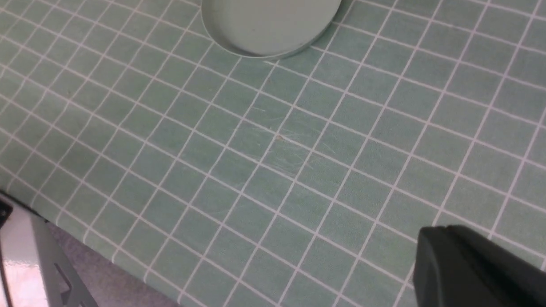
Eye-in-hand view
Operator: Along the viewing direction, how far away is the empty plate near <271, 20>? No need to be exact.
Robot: 524 mm
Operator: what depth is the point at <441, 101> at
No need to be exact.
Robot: 428 mm
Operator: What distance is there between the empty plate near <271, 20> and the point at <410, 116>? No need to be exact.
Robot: 220 mm
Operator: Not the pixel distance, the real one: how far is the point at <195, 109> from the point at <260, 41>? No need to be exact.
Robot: 120 mm
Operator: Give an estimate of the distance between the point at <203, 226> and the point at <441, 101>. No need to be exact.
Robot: 293 mm
